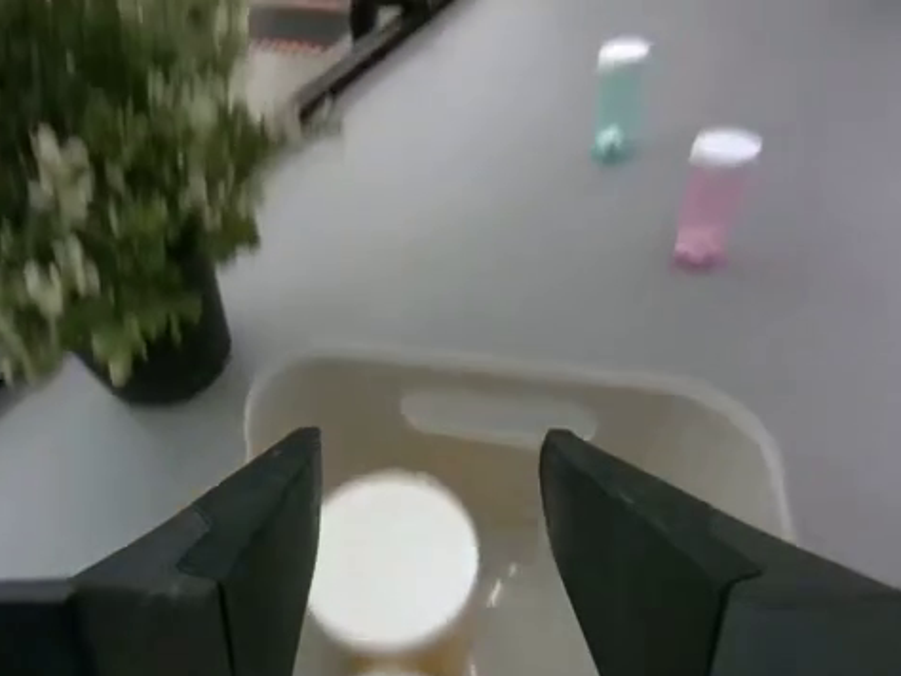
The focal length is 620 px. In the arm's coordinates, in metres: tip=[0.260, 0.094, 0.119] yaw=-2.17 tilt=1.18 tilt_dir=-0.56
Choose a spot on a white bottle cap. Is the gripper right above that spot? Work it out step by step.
White bottle cap: pixel (390, 559)
Going straight down, the gripper lands at: (445, 606)
Error right in the image ≈ -0.013 m
Error up in the image ≈ 0.014 m
Image right, in the arm's axes = (cos(yaw), sin(yaw)) = (cos(-2.17), sin(-2.17)) = (-0.564, -0.826)
Image up, in the arm's axes = (-sin(yaw), cos(yaw)) = (0.826, -0.564)
Move = error right * image right + error up * image up = -0.013 * (-0.564, -0.826) + 0.014 * (0.826, -0.564) = (0.019, 0.003) m
New position = tip + move = (0.260, 0.094) + (0.019, 0.003) = (0.279, 0.097) m
Length of the move = sqrt(0.019^2 + 0.003^2) = 0.019 m
Lined up (within 0.02 m)? 0.019 < 0.02, so yes
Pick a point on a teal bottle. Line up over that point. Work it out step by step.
Teal bottle: pixel (620, 95)
Going straight down, the gripper lands at: (445, 606)
Error right in the image ≈ 0.129 m
Error up in the image ≈ 0.301 m
Image right, in the arm's axes = (cos(yaw), sin(yaw)) = (cos(-2.17), sin(-2.17)) = (-0.564, -0.826)
Image up, in the arm's axes = (-sin(yaw), cos(yaw)) = (0.826, -0.564)
Move = error right * image right + error up * image up = 0.129 * (-0.564, -0.826) + 0.301 * (0.826, -0.564) = (0.176, -0.276) m
New position = tip + move = (0.260, 0.094) + (0.176, -0.276) = (0.436, -0.182) m
Length of the move = sqrt(0.176^2 + (-0.276)^2) = 0.327 m
Already lined up (within 0.02 m)? 0.327 >= 0.02, so no
